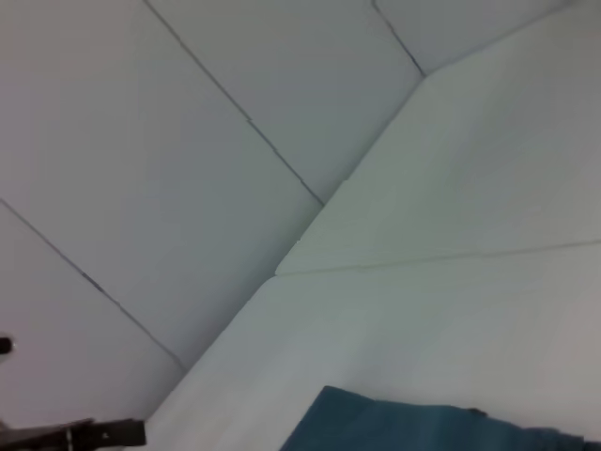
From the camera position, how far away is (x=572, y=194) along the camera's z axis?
22.05 inches

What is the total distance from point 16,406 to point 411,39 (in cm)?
100.3

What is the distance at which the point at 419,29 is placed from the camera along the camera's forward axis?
118.8 cm

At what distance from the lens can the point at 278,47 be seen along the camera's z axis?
108.4 cm

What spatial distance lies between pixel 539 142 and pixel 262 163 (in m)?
0.52

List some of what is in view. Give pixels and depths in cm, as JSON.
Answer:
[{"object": "tiled floor", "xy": [168, 140], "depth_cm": 98.3}]

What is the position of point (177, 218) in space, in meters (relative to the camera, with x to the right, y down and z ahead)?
(-0.222, -0.016, 0.985)

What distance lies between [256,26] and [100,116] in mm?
337

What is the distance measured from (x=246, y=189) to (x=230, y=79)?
20.1cm

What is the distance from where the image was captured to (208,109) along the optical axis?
1.02 meters

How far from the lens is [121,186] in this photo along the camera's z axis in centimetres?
94.6

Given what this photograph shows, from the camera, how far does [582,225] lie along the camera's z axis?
0.51 metres

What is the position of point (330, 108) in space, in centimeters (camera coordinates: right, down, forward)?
(4.8, -23.7, 112.9)

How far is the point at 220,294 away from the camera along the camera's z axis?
1013mm

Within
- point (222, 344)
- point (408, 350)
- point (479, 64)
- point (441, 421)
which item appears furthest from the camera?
point (479, 64)

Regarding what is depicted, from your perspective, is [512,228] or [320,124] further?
[320,124]

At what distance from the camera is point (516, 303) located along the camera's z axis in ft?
1.63

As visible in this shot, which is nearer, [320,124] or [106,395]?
[106,395]
